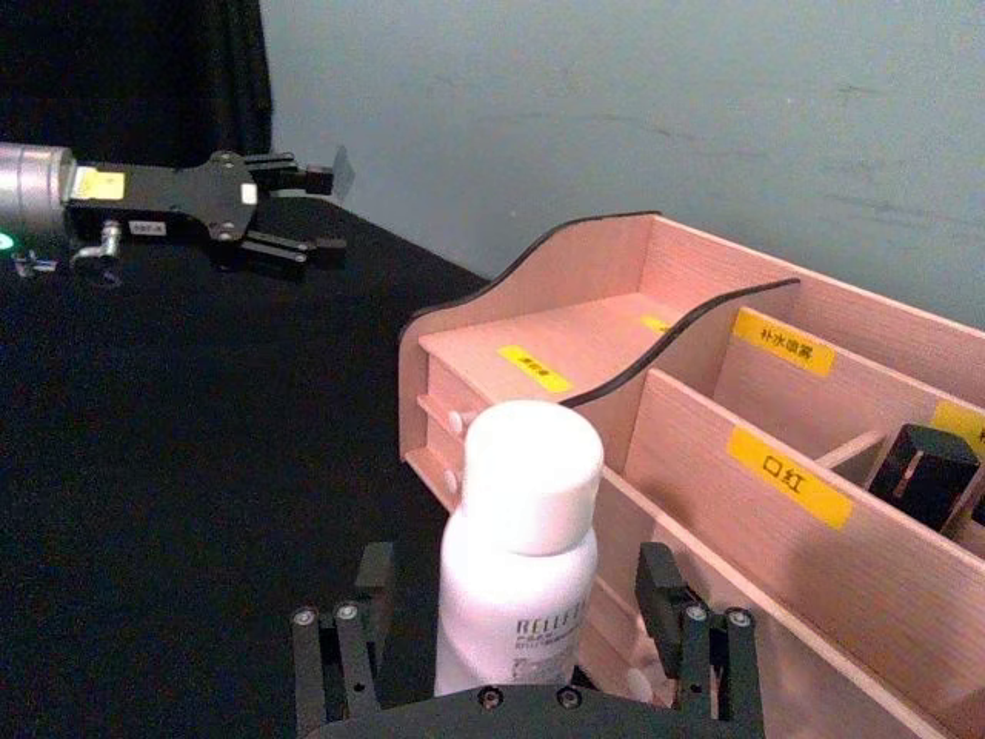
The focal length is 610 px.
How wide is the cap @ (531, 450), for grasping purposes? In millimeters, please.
32 mm
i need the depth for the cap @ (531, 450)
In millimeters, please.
148 mm
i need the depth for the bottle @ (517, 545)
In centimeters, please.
14.9 cm
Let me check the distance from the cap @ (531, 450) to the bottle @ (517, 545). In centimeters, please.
2.4 cm
